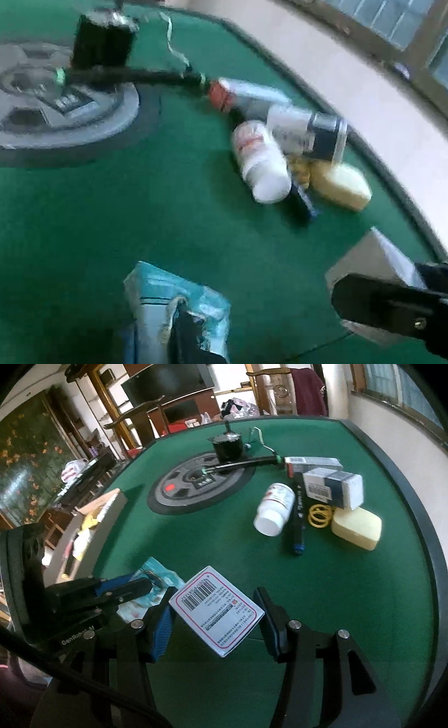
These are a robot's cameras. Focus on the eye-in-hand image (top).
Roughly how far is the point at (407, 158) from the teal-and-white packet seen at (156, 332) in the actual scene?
roughly 1137 mm

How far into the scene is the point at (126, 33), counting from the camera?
roughly 283 mm

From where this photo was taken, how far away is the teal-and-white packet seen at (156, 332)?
roughly 105 mm

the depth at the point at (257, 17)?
roughly 1542 mm

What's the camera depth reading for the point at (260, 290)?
roughly 187 mm

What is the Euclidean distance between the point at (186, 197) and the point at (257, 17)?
roughly 1577 mm

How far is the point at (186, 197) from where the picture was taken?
roughly 218 mm

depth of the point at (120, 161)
roughly 216 mm

